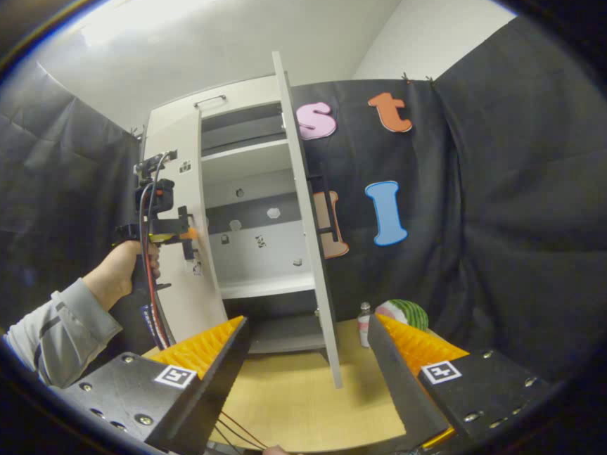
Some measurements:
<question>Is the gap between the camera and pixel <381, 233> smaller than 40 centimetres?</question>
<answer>No.</answer>
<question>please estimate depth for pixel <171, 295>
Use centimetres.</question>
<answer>Pixel <171, 295> sits about 53.0 centimetres away.</answer>
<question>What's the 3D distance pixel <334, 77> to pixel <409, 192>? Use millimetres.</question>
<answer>My estimate is 1919 millimetres.</answer>
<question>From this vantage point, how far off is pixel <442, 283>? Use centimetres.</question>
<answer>I'd estimate 91.9 centimetres.</answer>
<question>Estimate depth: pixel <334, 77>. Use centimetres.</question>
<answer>Somewhere near 189.3 centimetres.</answer>
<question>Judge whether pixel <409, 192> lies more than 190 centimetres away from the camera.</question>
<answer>No.</answer>
